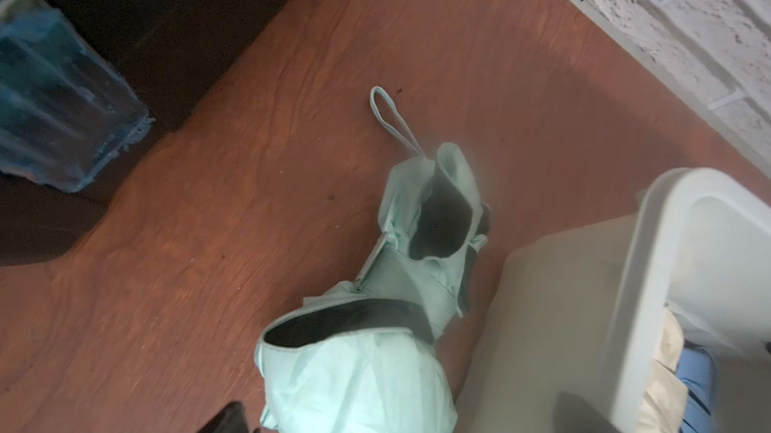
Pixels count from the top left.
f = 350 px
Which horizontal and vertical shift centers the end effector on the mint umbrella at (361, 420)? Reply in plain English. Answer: The move is 21 millimeters left and 57 millimeters down.
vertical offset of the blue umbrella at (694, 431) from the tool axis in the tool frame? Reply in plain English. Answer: It's 170 millimeters down.
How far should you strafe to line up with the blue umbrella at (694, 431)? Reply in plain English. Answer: Probably 221 millimeters right.
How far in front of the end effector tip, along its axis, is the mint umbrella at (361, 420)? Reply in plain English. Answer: About 36 millimeters.
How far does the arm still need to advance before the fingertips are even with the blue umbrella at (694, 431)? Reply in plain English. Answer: Estimated 104 millimeters.
